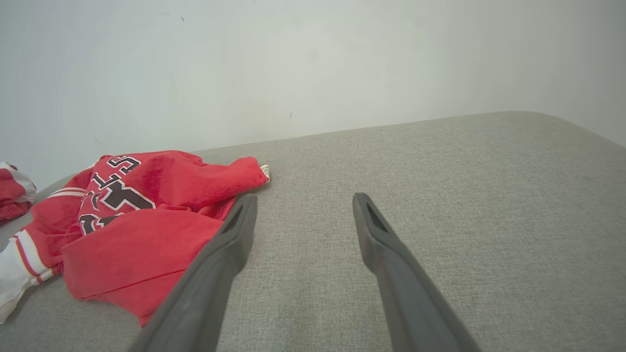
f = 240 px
Is the spot at pixel [413, 120] less than 20 centimetres away from where the picture was taken? Return a boolean.
false
Measure how far the spot at pixel [329, 175] and the spot at pixel [119, 328] are from each other. Report lengths in cm. A rough figure will do. Leave out the unit.
24
Of the spot at pixel [224, 70] and the spot at pixel [329, 175], which lies nearer to the camera?
spot at pixel [329, 175]
what is distance of the spot at pixel [553, 256] to the camera
Report lengths in cm. A rough figure will do. Leave out the unit.
17
